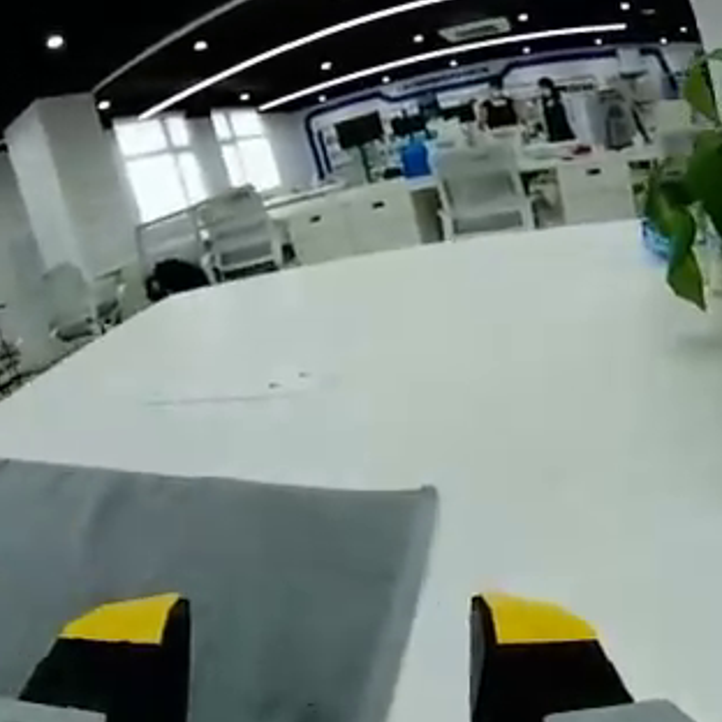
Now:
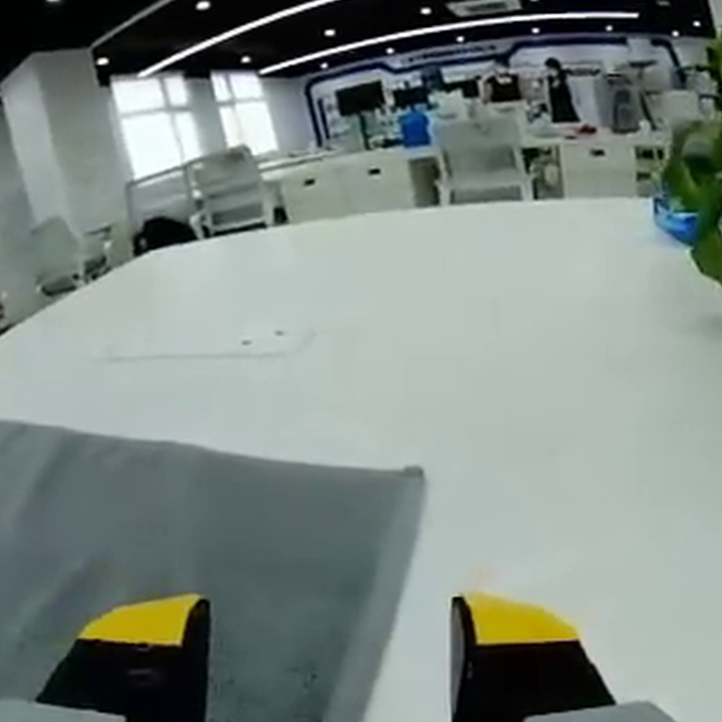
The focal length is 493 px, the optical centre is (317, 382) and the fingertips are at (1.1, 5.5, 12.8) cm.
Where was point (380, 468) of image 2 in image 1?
[398, 489]
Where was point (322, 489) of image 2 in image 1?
[348, 512]
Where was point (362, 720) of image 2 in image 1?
out of view
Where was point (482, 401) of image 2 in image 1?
[484, 426]
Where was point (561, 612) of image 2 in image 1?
[578, 611]
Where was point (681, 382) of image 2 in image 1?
[659, 398]
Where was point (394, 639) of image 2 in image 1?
[411, 645]
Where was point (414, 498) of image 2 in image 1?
[428, 514]
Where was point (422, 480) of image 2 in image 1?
[435, 497]
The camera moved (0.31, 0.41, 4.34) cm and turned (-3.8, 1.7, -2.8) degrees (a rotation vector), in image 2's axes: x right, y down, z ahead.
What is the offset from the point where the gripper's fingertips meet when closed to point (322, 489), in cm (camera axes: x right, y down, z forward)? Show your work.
Same point in image 1: (348, 512)
Lens distortion: too large to triangulate
Depth ≈ 26.1 cm
Right of the camera = (x − centre x) × depth ÷ focal length = (322 − 317) × 26.1 ÷ 493 = 0.3 cm
Down from the camera = (y − centre y) × depth ÷ focal length = (489 − 382) × 26.1 ÷ 493 = 5.7 cm
Offset = (right, down, depth) − fingertips = (0.3, 5.7, 26.1) − (1.1, 5.5, 12.8) = (-0.8, 0.2, 13.3) cm
Between the fingers? no
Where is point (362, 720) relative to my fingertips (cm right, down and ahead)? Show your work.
Same point in image 1: out of view, so can't triangulate
Depth ≈ 14.2 cm
Right of the camera ≈ 1.6 cm
Down from the camera ≈ 11.9 cm
Offset = (right, down, depth) − fingertips = (1.6, 11.9, 14.2) − (1.1, 5.5, 12.8) = (0.5, 6.4, 1.4) cm
Between the fingers? no
